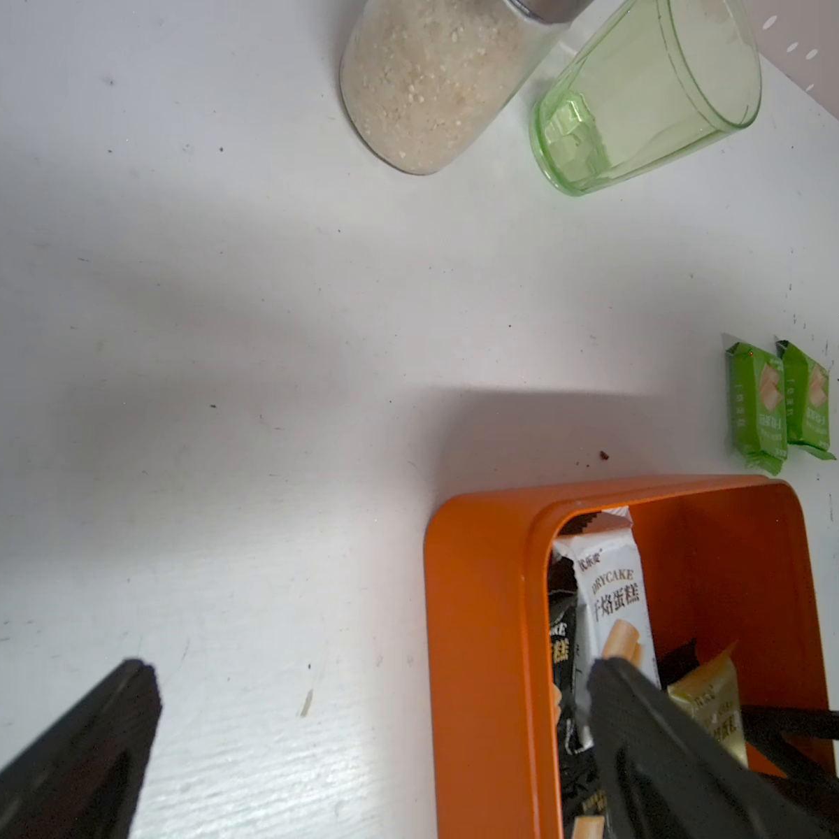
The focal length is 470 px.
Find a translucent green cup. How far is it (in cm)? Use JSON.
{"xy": [656, 89], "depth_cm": 19.2}
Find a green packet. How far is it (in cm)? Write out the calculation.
Position in the image: (805, 374)
Endpoints: (801, 351), (814, 455)
Span in pixels = sqrt((814 - 801)^2 + (455 - 351)^2) = 105 px
True span ≈ 7.4 cm
Depth = focal length * true span / span in pixels = 470 * 7.4 / 105 = 33.1 cm
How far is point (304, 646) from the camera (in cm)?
16.5
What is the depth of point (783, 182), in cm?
40.7
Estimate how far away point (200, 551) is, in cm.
15.2
